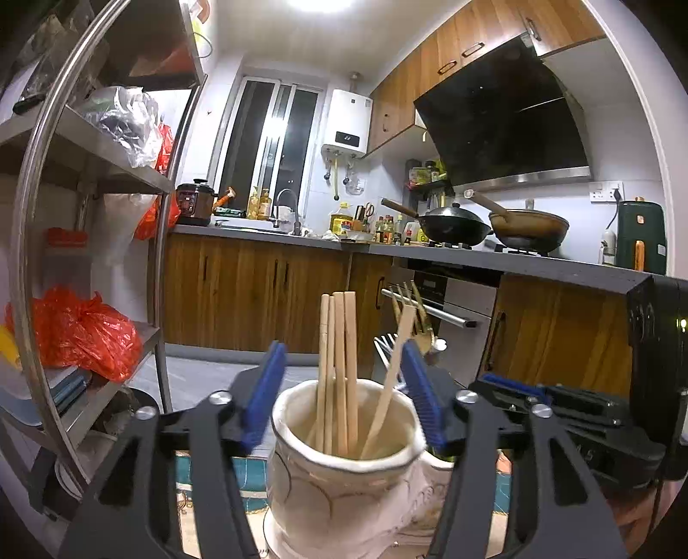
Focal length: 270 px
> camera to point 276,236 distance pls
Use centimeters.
Depth: 141.2 cm.
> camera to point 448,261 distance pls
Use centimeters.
Depth: 72.9 cm.
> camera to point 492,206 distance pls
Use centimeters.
Depth: 67.8 cm.
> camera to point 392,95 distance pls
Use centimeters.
Depth: 152.7 cm.
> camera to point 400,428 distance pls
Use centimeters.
Depth: 13.8 cm.
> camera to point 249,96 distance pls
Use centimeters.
Depth: 181.9 cm.
